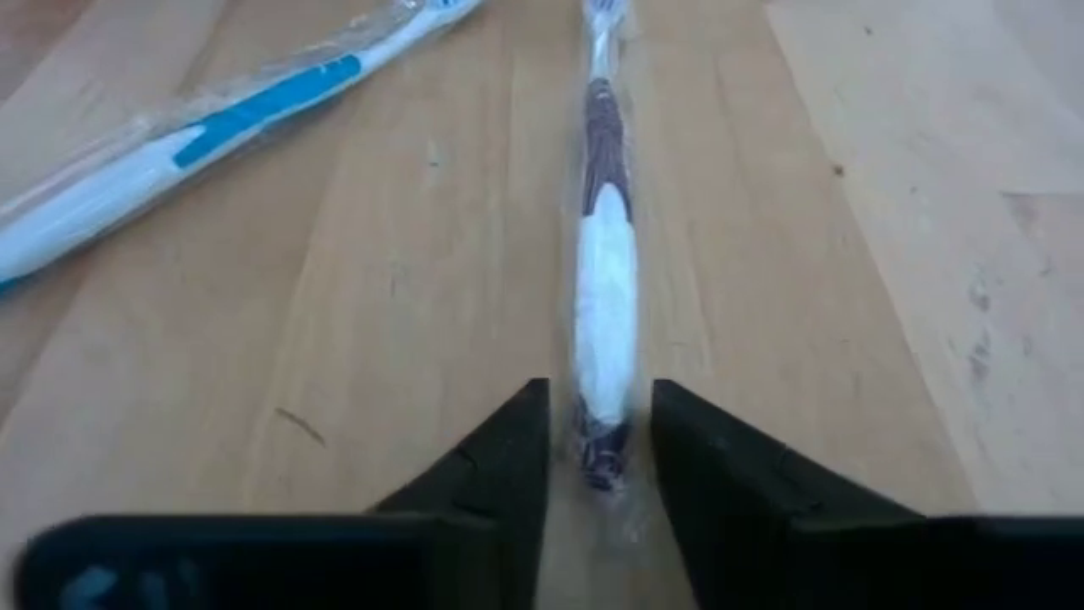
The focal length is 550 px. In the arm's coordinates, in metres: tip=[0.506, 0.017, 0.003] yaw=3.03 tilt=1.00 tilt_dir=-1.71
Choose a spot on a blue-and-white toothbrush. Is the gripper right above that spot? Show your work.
Blue-and-white toothbrush: at (202, 138)
Where the gripper would land: (599, 401)
Error right in the image ≈ -0.099 m
Error up in the image ≈ 0.066 m
Image right, in the arm's axes = (cos(yaw), sin(yaw)) = (cos(3.03), sin(3.03)) = (-0.994, 0.111)
Image up, in the arm's axes = (-sin(yaw), cos(yaw)) = (-0.111, -0.994)
Move = error right * image right + error up * image up = -0.099 * (-0.994, 0.111) + 0.066 * (-0.111, -0.994) = (0.091, -0.077) m
Goal = tip + move = (0.506, 0.017) + (0.091, -0.077) = (0.597, -0.060) m
Distance to move = sqrt(0.091^2 + (-0.077)^2) = 0.119 m
Lined up (within 0.02 m)? 0.119 >= 0.02, so no
